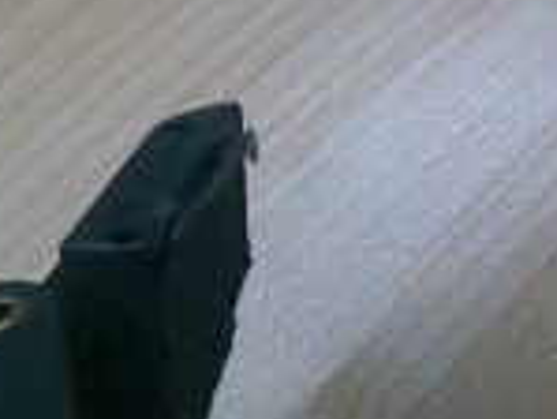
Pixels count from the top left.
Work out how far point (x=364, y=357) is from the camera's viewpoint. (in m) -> 0.13 m
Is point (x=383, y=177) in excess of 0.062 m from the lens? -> yes
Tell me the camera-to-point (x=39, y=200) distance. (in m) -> 0.16 m
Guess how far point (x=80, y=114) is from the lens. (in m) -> 0.16 m
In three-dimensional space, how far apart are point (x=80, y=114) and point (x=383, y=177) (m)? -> 0.06 m
